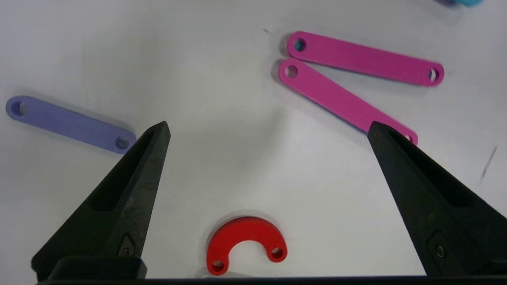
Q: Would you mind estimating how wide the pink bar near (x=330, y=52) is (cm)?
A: I'd say 2.0 cm.
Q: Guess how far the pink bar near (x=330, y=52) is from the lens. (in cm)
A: 19.1 cm or so.
